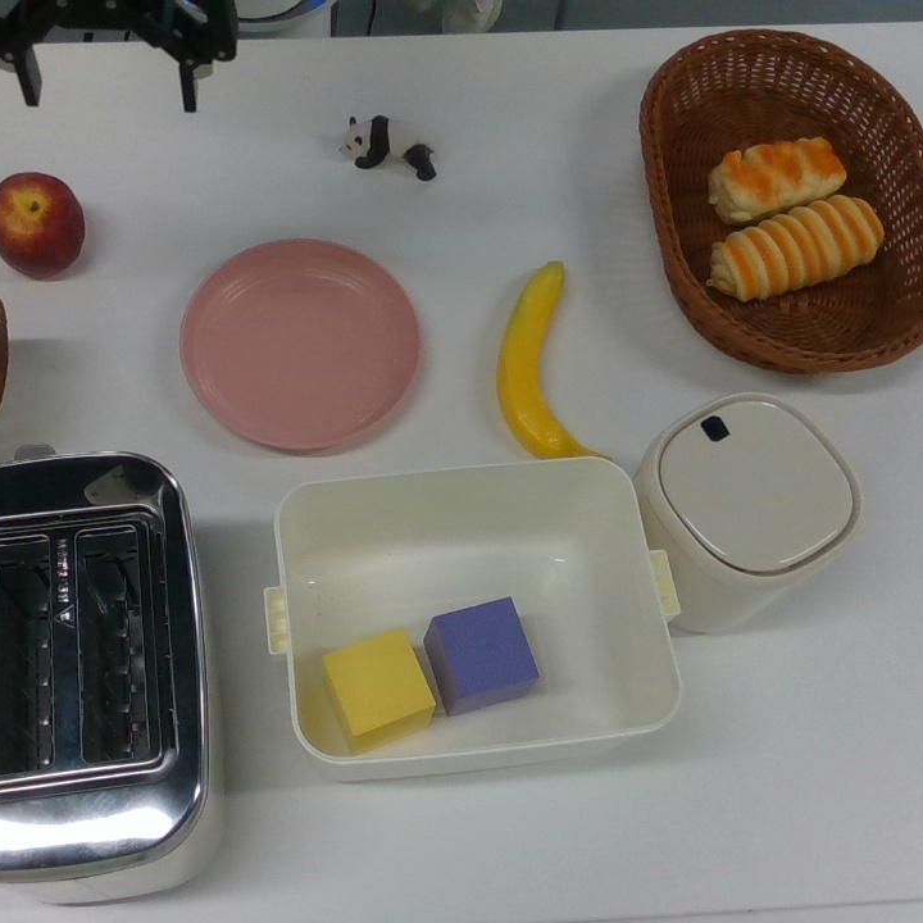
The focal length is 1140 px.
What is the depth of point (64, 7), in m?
0.594
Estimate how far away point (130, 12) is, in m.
0.598
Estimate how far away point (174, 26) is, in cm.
64.1
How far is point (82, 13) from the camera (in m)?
0.609
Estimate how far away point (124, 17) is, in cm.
60.3
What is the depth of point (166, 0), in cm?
62.6
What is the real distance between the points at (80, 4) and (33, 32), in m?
0.032
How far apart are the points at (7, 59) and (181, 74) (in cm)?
9.7
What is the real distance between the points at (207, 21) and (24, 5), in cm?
10.1
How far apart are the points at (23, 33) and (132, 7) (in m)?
0.063
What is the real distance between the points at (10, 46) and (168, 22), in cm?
8.9
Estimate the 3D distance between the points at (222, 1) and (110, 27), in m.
0.063
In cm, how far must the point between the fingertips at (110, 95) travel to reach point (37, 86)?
4.3
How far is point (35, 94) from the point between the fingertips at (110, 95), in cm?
4.4
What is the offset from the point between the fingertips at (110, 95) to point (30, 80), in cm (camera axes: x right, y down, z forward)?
-4.2, -0.1, -2.4
